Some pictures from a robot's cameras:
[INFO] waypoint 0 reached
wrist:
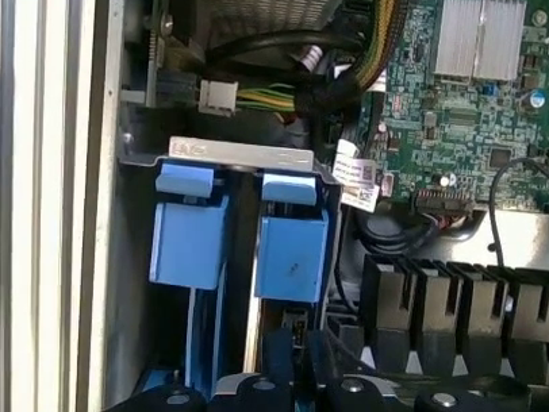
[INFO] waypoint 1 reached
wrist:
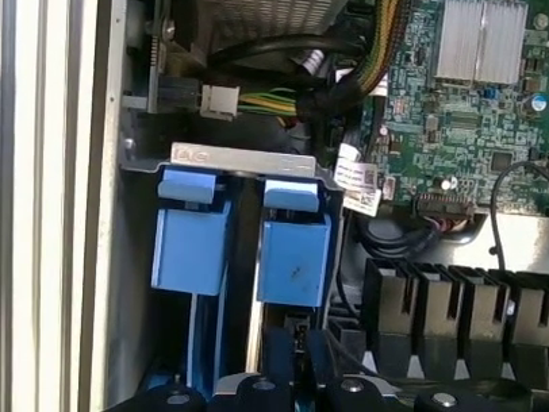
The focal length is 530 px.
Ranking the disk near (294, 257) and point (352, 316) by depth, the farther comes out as point (352, 316).
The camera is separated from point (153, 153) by 174 mm.
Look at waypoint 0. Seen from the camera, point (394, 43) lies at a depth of 219 mm.
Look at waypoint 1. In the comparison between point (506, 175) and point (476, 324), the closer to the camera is point (476, 324).
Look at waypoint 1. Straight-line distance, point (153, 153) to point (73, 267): 192 mm.
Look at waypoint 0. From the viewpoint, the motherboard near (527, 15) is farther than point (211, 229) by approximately 123 mm.
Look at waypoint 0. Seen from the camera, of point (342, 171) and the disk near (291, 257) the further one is point (342, 171).
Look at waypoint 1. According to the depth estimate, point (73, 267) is 336 mm from the camera.
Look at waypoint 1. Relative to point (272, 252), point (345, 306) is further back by 117 mm.
